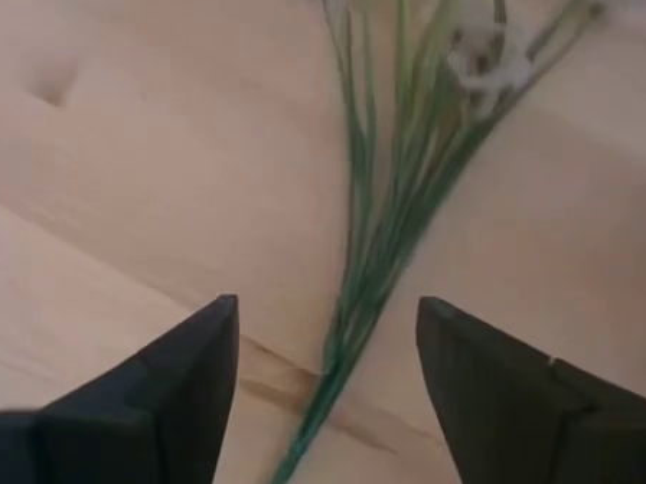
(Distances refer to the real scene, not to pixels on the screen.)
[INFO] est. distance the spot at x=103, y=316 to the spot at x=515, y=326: 171 millimetres
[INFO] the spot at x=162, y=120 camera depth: 193 millimetres
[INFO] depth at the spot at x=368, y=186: 198 millimetres
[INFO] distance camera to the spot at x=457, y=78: 202 millimetres
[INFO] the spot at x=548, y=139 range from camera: 203 millimetres
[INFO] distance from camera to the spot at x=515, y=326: 199 millimetres
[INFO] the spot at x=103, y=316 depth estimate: 190 millimetres
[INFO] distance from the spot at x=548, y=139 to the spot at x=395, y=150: 64 millimetres
